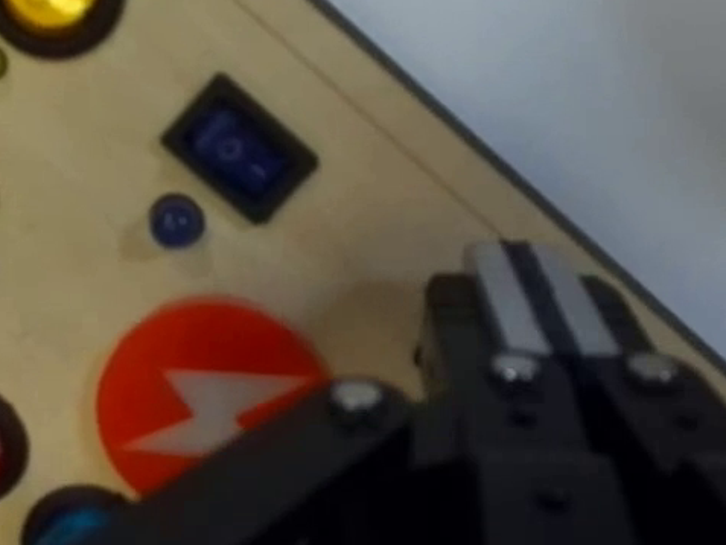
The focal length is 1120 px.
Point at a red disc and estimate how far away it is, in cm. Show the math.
Location: (207, 369)
Endpoints: (101, 434), (281, 323)
Size in pixels = √((281 - 101)² + (434 - 323)²) = 211 px
Actual size ≈ 3.5 cm
Depth = focal length × actual size / size in pixels = 1120 × 3.5 / 211 = 18.6 cm
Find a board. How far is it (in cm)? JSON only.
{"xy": [44, 201], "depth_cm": 17.7}
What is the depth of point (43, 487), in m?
0.188
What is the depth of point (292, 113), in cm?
17.2
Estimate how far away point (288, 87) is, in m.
0.171
